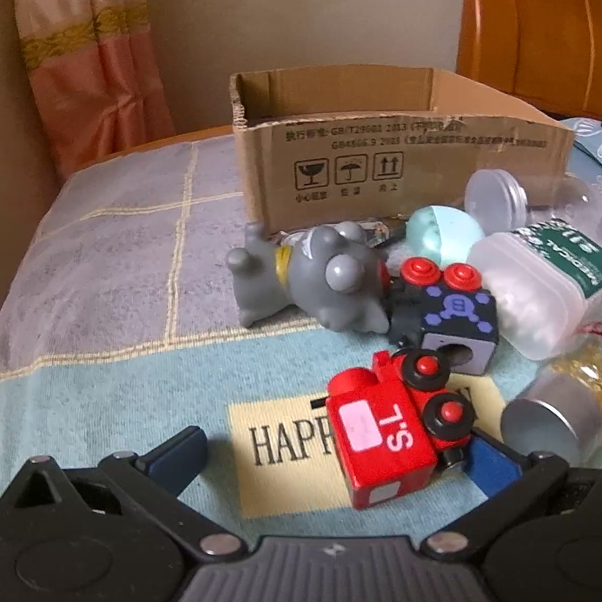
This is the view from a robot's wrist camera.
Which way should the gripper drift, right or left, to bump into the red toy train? right
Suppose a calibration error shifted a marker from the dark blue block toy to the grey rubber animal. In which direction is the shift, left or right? left
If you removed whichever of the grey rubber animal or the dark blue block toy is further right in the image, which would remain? the grey rubber animal
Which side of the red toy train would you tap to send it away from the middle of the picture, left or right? left
